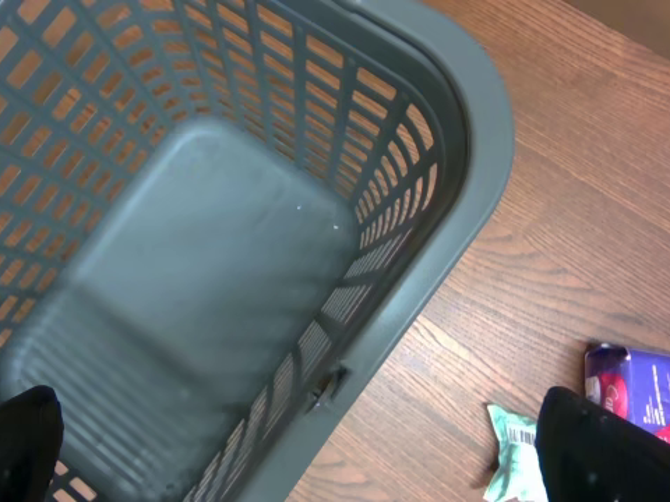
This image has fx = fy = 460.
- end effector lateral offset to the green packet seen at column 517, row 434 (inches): right 2
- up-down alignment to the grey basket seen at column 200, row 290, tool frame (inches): down 6
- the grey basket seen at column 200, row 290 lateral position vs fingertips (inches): left 4
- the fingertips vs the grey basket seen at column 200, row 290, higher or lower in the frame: lower
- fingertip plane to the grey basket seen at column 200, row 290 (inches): 13
